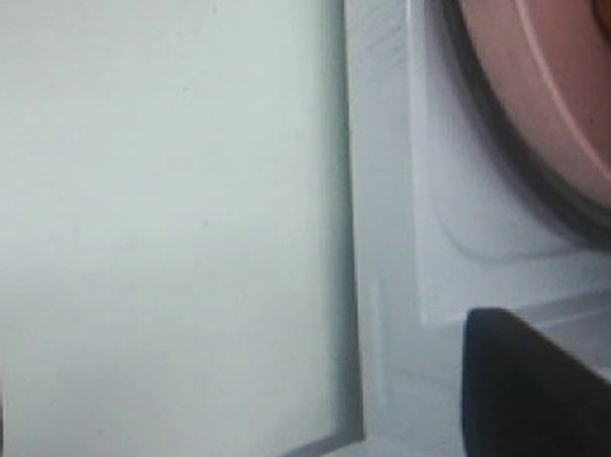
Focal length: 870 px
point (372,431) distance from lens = 28.4 centimetres
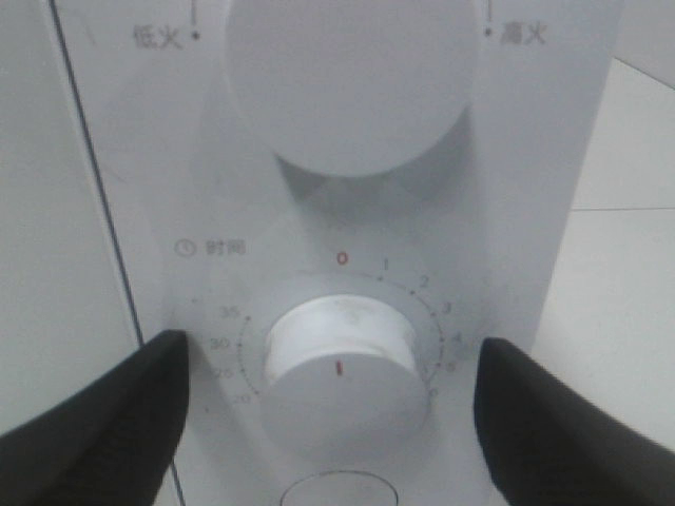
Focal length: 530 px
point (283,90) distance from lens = 7.7 centimetres
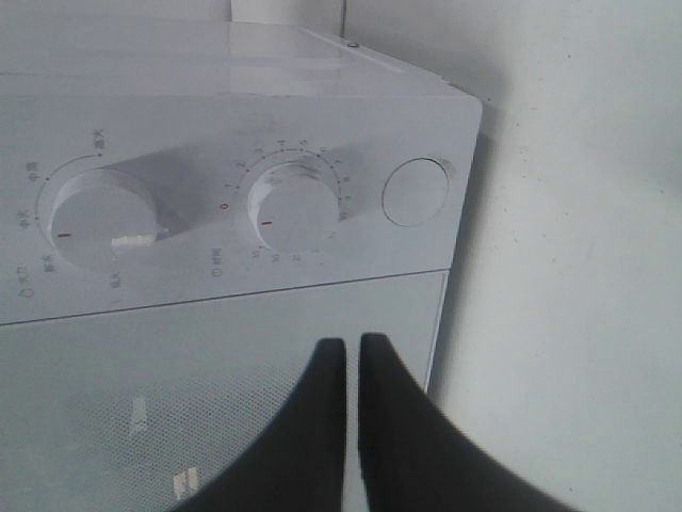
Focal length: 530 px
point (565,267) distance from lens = 22.3 centimetres
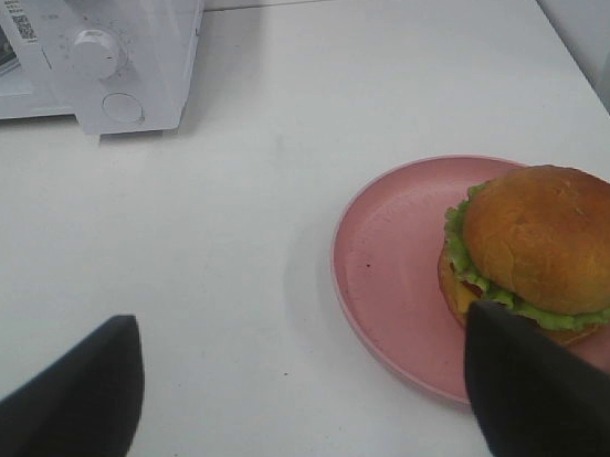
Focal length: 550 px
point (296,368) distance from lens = 37.9 centimetres
